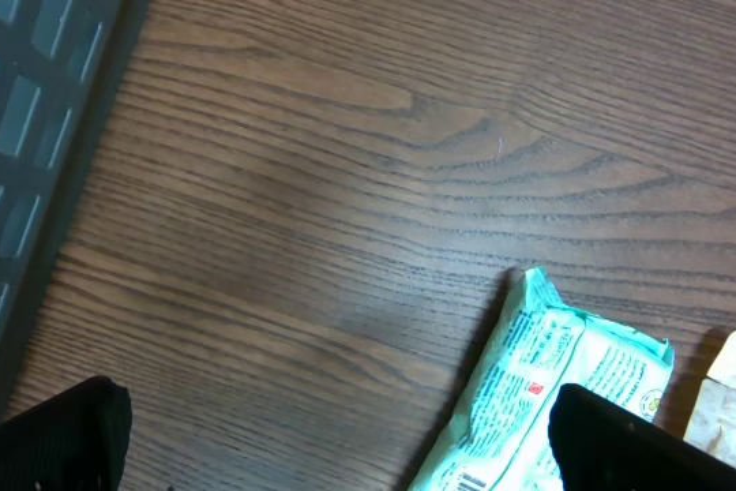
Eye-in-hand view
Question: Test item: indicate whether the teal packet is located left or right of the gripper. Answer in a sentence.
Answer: That's right.

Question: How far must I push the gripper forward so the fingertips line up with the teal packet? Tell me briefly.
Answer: Roughly 7.4 cm.

